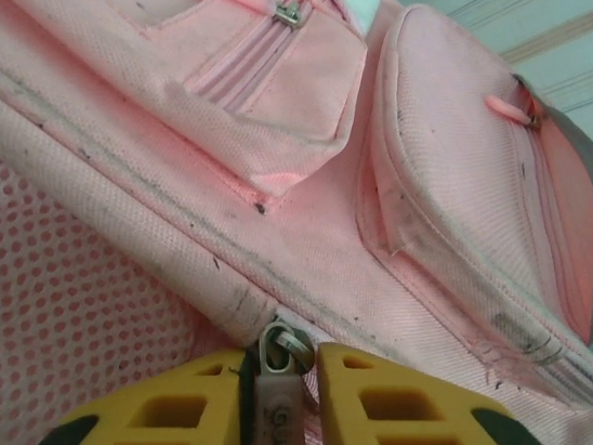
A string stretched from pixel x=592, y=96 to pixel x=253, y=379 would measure 30.5 in.
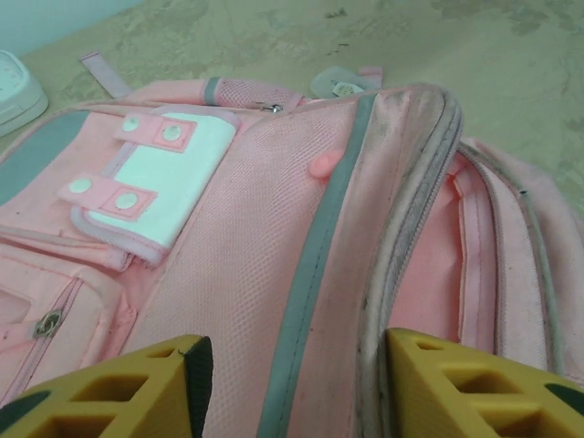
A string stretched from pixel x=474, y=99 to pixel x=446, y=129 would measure 10.9 in.
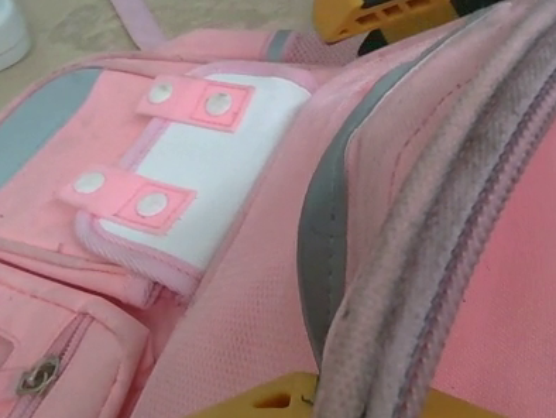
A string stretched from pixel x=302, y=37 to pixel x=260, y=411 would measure 11.6 in.
